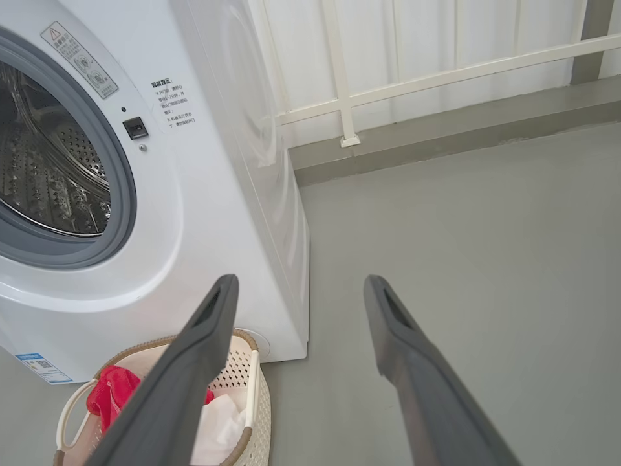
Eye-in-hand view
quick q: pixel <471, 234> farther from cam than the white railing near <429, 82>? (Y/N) N
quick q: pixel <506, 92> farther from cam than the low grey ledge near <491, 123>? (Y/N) Y
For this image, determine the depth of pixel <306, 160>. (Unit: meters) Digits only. 1.303
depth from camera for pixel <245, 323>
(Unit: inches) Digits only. 20.9
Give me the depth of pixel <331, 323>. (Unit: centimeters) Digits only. 68.8
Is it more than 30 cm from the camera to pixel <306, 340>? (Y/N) Y
